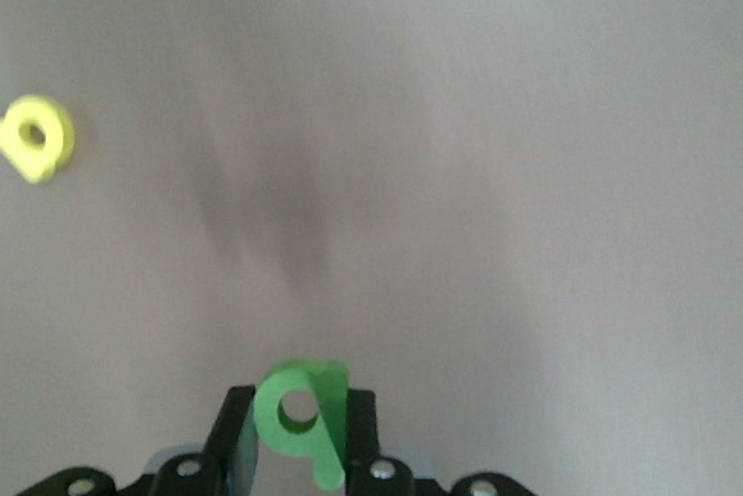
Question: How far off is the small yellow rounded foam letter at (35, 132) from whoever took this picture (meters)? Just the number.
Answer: 0.219

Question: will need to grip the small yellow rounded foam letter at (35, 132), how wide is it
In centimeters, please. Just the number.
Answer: 2.8

